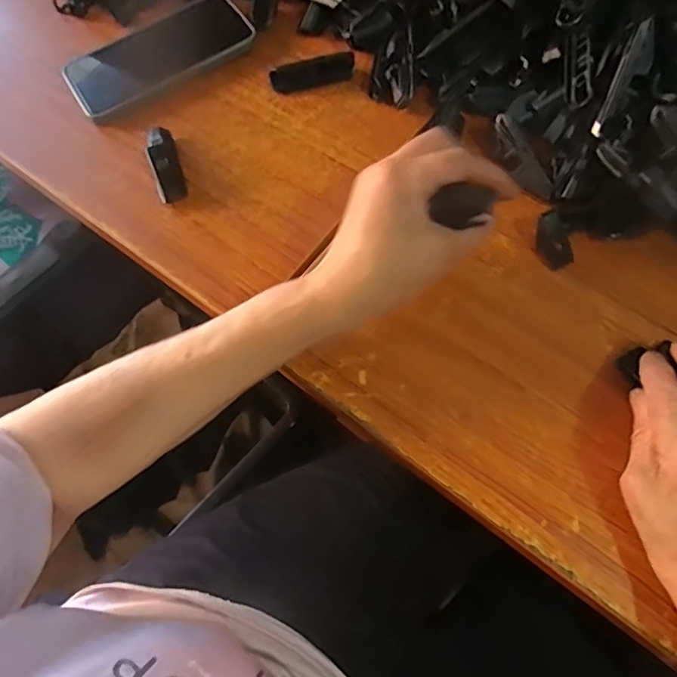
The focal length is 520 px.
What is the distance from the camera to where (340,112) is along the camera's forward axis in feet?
1.48

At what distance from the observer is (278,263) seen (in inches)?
15.51

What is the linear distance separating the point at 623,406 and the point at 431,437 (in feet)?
0.41

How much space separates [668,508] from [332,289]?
0.21m

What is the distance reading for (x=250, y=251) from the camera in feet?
1.30

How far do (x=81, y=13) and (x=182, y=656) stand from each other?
0.57 metres

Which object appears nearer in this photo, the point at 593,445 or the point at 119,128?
the point at 593,445

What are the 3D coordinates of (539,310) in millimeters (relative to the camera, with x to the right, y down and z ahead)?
(143, -20, 373)

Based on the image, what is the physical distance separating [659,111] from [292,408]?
47.1 cm

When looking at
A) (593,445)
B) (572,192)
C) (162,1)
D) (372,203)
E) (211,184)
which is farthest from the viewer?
(162,1)

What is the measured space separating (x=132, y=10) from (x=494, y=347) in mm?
476

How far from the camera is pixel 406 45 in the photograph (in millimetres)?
439

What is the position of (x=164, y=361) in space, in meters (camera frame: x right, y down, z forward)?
(-0.101, 0.013, 0.305)

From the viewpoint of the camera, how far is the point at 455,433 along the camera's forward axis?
0.34m

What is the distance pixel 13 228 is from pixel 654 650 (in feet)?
2.66

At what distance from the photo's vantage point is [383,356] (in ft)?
1.19

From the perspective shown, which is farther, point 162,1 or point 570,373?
point 162,1

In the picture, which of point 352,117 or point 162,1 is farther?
point 162,1

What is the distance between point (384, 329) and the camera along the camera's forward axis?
36.9 cm

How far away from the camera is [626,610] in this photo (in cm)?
30.0

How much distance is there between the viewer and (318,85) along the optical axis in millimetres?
461

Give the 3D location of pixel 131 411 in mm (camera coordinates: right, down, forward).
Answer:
(-118, 42, 300)

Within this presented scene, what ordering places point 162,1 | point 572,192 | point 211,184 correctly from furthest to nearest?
point 162,1 > point 211,184 > point 572,192
